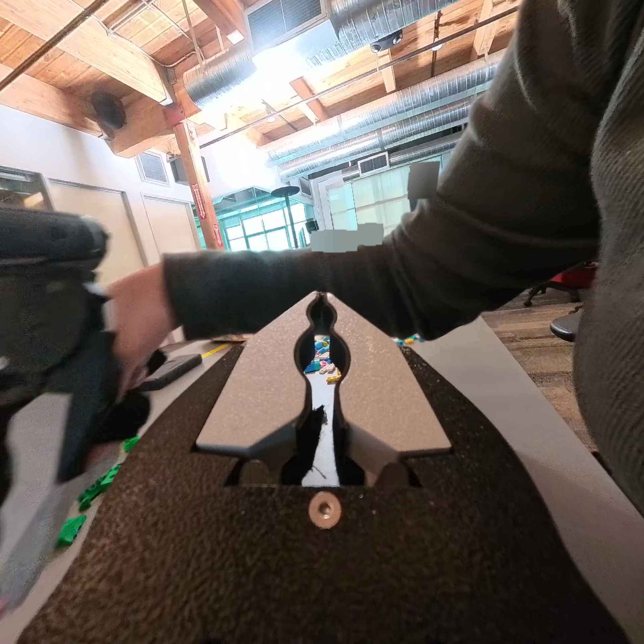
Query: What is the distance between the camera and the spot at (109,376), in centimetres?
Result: 13.5 cm
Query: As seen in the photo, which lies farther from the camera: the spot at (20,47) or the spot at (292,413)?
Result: the spot at (20,47)
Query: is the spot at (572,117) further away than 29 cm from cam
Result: no
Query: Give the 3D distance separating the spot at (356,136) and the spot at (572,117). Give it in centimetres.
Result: 546.5 cm
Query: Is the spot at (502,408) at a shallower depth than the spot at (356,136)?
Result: yes
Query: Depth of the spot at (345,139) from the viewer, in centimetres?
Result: 467.5 cm
